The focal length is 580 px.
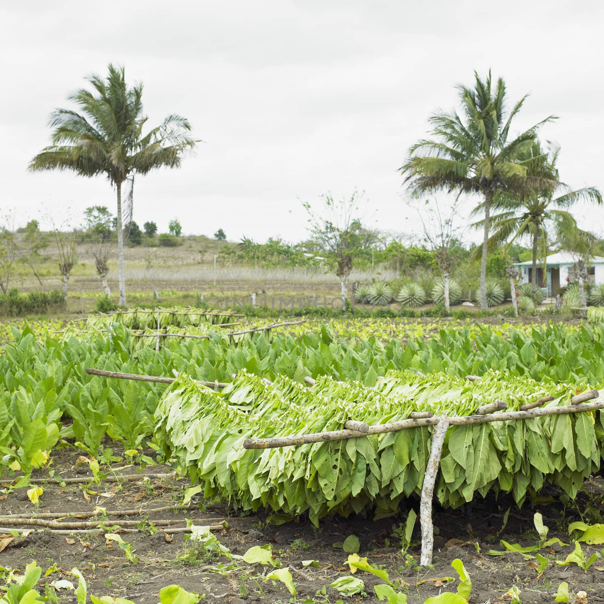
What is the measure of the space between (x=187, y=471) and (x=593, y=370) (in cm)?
305

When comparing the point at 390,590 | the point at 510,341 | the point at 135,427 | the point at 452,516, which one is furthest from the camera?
the point at 510,341

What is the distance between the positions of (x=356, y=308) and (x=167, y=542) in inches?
847

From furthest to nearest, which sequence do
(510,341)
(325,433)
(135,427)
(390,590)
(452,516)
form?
(510,341), (135,427), (452,516), (325,433), (390,590)

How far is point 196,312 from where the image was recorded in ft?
31.4

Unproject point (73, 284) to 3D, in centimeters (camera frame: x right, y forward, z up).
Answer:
(-1442, 3634, 113)

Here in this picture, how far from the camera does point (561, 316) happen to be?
20297 millimetres

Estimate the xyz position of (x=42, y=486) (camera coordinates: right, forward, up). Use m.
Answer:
(-1.70, 3.77, -1.20)

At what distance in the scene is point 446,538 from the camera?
2895mm

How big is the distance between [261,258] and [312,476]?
4034 cm

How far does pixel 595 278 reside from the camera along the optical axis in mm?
33844

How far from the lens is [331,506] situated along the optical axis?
8.45 feet

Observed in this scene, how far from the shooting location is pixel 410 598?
6.91ft

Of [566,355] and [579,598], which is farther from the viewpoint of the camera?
[566,355]

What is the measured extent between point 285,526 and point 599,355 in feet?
11.5

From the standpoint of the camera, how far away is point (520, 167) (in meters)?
21.9

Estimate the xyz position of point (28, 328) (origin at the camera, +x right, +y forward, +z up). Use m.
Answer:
(-3.34, 7.04, -0.32)

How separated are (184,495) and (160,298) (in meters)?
24.4

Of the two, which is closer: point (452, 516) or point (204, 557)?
point (204, 557)

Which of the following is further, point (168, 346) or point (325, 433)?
point (168, 346)

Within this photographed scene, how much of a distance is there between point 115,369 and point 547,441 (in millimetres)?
3667

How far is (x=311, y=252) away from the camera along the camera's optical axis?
32406 millimetres

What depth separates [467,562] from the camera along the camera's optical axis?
2.46 meters
